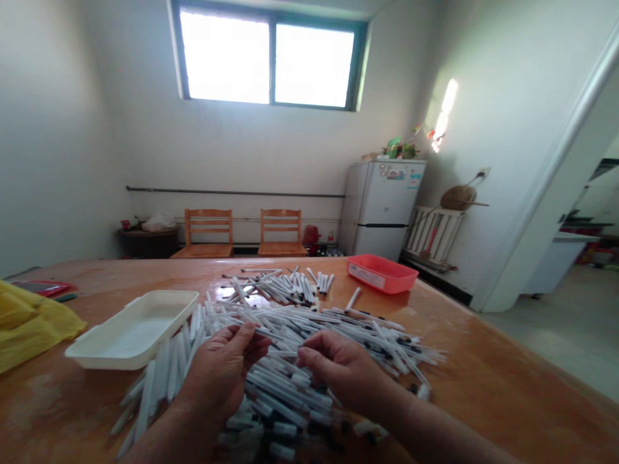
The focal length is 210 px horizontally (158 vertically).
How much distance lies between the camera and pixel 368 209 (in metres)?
2.10

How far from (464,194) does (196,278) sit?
208.9cm

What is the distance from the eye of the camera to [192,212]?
193.8cm

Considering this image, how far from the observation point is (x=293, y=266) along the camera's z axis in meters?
0.80

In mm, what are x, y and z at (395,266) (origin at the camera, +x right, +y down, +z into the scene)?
(300, 164, 741)

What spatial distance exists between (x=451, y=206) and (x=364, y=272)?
176.7 cm

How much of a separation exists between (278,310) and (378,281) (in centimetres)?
32.1

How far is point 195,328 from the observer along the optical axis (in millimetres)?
383

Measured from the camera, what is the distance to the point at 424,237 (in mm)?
2267

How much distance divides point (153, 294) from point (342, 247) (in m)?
2.23

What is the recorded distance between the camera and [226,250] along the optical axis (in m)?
1.85

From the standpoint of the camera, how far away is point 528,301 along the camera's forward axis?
2225 mm

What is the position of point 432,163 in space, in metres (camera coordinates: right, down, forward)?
(1.226, -0.910, 2.217)

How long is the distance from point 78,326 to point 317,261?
29.52 inches

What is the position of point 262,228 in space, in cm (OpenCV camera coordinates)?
(-51.6, -4.7, 221.8)

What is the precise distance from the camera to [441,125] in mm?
2071

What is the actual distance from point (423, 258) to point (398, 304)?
1.97 metres

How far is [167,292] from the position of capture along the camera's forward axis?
0.48m
